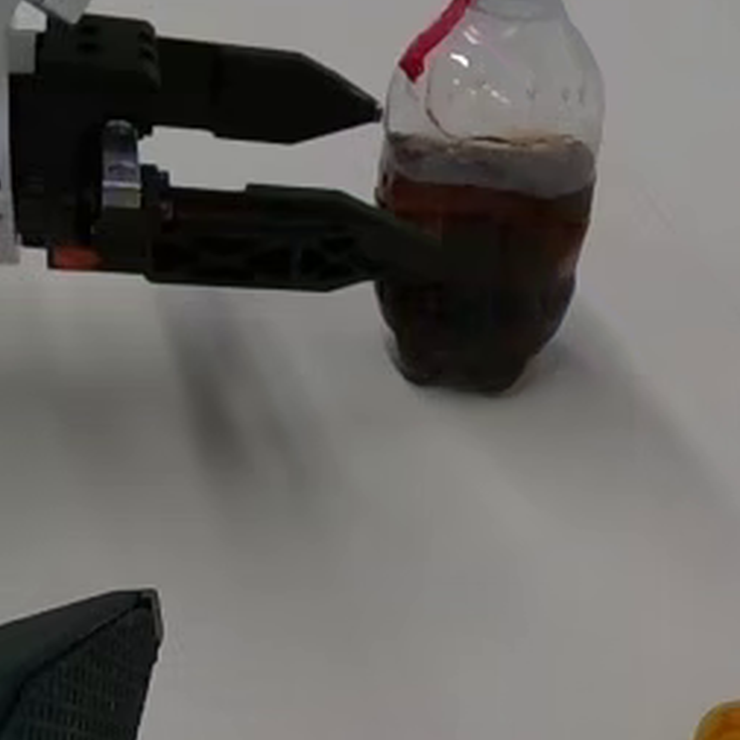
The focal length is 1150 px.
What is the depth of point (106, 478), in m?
0.342
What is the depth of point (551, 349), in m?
0.409
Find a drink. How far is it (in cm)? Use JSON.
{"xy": [510, 206], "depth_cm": 33.0}
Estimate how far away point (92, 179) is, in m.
0.299
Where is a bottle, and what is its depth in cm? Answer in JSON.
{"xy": [495, 92], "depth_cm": 31.4}
